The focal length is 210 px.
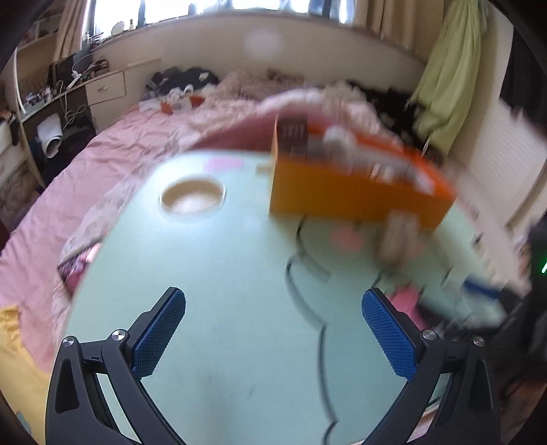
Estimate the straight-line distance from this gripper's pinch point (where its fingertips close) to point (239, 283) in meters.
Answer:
0.04

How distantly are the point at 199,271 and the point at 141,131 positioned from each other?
78.9 centimetres

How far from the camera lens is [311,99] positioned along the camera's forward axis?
0.55 meters

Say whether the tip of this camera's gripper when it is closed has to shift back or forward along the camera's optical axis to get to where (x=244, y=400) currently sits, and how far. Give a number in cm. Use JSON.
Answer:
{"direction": "back", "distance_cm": 3.0}

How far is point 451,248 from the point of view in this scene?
0.24 meters

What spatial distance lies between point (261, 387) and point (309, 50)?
4.431 feet

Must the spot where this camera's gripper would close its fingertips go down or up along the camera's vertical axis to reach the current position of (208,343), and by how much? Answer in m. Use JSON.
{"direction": "down", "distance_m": 0.045}

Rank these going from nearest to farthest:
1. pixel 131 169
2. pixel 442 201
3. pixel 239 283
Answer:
1. pixel 239 283
2. pixel 442 201
3. pixel 131 169

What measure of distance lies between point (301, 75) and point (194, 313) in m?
1.28

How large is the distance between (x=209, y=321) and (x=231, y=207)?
0.12 meters

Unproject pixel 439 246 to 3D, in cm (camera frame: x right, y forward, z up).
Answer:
(24.3, 23.6, -2.8)

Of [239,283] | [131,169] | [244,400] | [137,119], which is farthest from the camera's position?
[137,119]

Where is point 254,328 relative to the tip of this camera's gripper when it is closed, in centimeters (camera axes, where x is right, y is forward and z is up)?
(-1.3, 0.9, -3.8)

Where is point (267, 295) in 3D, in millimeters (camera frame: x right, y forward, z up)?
(-5, 161, -53)

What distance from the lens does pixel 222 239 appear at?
0.633 feet

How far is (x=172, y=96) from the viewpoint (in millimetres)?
871

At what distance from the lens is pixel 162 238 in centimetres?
18.3

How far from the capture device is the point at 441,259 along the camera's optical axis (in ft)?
0.72

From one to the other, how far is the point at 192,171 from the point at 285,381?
0.26 meters

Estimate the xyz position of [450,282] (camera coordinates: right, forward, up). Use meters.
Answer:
(0.228, 0.192, -0.071)

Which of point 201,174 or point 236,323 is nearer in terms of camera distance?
point 236,323

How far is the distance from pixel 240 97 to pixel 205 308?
0.99 m

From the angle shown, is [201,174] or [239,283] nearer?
[239,283]

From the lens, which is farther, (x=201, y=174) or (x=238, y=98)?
(x=238, y=98)

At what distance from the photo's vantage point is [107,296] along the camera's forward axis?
132 mm

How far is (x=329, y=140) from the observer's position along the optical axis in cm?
26.5

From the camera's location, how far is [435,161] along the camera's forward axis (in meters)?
0.80
